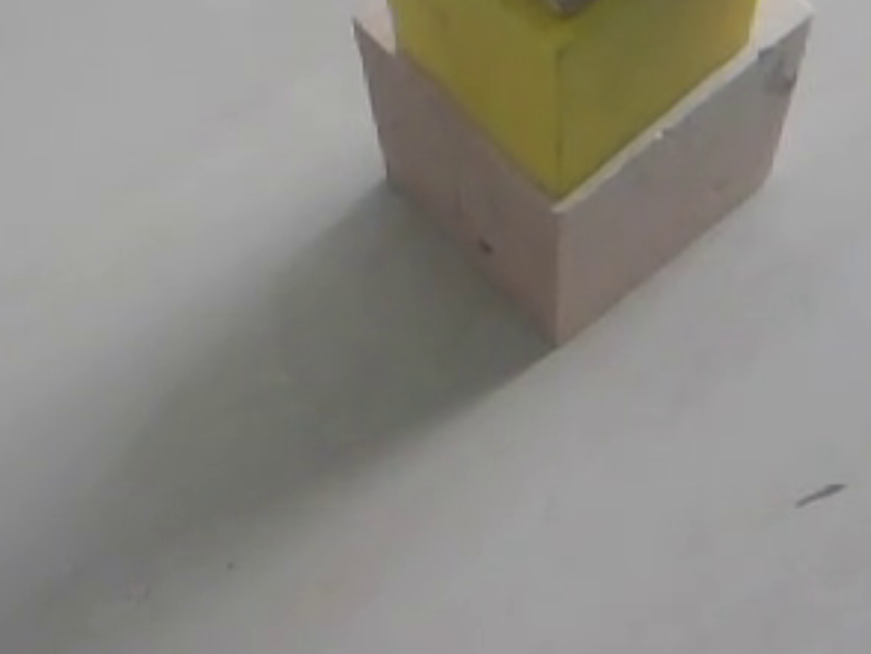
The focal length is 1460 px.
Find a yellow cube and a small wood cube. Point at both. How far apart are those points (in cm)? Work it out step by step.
Yellow cube: at (560, 87), depth ≈ 30.2 cm
Small wood cube: at (572, 254), depth ≈ 36.9 cm
Difference across the image ≈ 2.6 cm
Depth difference = 36.9 - 30.2 = 6.7 cm
Straight-line distance = √(difference across the image² + depth difference²) = √(2.6² + 6.7²) = 7.2 cm
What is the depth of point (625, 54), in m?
0.310
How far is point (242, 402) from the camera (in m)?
0.426
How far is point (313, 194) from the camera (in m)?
0.442
